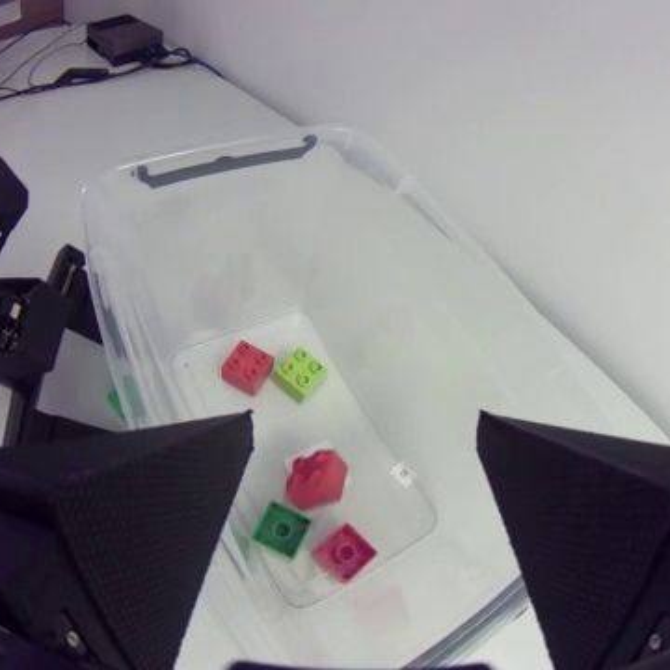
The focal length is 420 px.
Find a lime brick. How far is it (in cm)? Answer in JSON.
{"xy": [302, 373], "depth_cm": 32.7}
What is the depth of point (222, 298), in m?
0.322
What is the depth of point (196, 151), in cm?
22.5
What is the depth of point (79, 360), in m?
0.299
